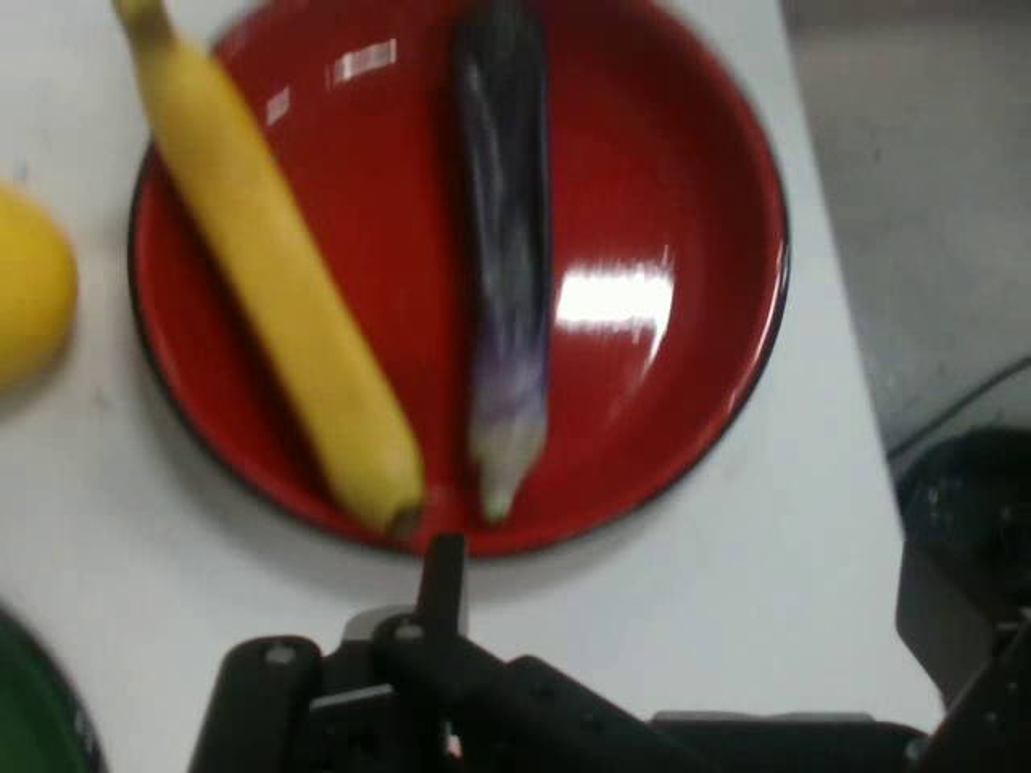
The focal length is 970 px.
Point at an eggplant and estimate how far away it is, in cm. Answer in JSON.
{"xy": [508, 242], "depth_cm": 36.4}
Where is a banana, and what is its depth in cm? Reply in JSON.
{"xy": [276, 274], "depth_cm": 34.0}
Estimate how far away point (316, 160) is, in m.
0.401
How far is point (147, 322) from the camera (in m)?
0.336
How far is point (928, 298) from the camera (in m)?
1.028
